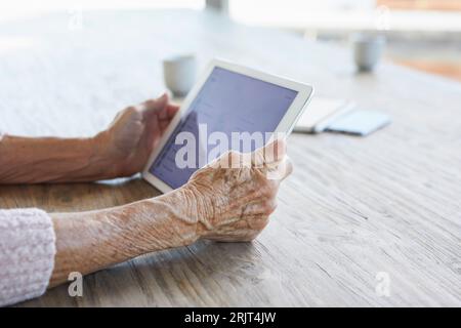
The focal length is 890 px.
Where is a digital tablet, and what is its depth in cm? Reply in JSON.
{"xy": [224, 121], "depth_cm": 125.4}
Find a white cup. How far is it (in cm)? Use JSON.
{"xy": [179, 74], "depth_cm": 184.6}
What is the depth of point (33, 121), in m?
1.64
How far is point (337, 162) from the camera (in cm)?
141.0
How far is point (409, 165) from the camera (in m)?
1.39
